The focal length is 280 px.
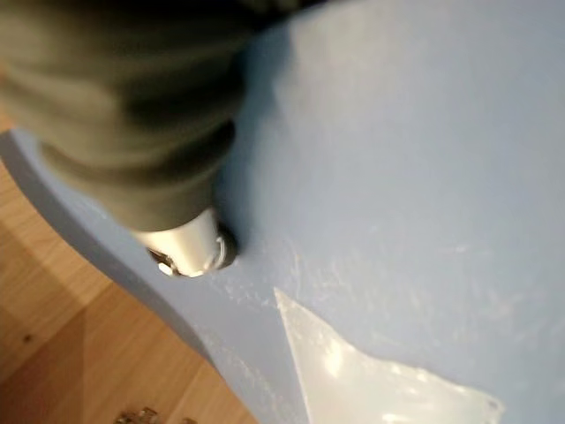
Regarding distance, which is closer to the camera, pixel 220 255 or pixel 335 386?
pixel 220 255

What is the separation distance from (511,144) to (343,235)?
0.045 m

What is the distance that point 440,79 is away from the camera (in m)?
0.063

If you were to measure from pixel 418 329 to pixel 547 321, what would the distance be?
0.037 meters

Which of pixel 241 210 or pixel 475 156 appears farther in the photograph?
pixel 241 210

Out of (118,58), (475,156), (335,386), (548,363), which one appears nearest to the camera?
(118,58)

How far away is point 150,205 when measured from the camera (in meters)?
0.075

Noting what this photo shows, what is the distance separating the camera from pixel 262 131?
7.9 centimetres

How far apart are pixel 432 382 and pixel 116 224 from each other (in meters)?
0.167

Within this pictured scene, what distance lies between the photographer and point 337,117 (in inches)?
2.64

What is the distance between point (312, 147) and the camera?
0.074 metres

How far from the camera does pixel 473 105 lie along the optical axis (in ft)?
0.213

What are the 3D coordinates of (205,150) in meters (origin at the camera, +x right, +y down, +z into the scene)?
(-0.017, -0.020, 0.073)

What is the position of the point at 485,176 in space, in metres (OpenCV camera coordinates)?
(0.056, -0.013, 0.072)

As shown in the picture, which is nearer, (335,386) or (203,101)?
(203,101)

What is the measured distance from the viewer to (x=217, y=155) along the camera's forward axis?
0.249 ft

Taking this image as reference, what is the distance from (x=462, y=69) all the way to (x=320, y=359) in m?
0.118

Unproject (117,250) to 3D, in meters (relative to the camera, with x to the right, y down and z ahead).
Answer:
(-0.097, 0.015, 0.180)

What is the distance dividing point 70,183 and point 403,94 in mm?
86

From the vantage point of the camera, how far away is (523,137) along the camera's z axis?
0.064m

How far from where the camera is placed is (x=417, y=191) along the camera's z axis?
0.262ft

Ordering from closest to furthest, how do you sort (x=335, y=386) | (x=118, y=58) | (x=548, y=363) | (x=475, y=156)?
(x=118, y=58) → (x=475, y=156) → (x=548, y=363) → (x=335, y=386)

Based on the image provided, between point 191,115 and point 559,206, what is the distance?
90mm
